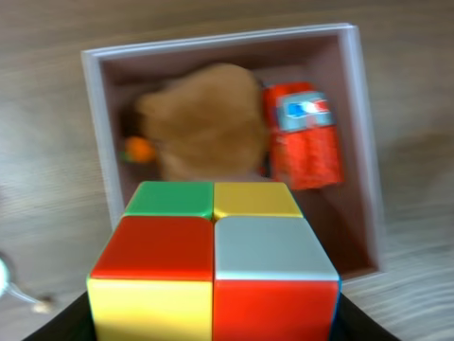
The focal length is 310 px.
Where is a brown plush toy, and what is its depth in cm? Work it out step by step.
Location: (203, 126)
Opposite edges: (143, 132), (261, 114)
Apparent span = √((261 − 143)² + (132 − 114)²) = 119 px
Physical span ≈ 9.6 cm
Distance = focal length × physical span ÷ apparent span = 310 × 9.6 ÷ 119 = 25.0 cm
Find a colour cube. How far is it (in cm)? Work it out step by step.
Location: (214, 270)
Opposite edges: (97, 261), (329, 261)
Apparent span = 329 − 97 = 232 px
Physical span ≈ 4.8 cm
Distance = focal length × physical span ÷ apparent span = 310 × 4.8 ÷ 232 = 6.4 cm
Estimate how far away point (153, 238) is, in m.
0.07
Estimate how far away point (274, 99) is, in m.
0.25
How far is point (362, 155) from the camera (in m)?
0.23
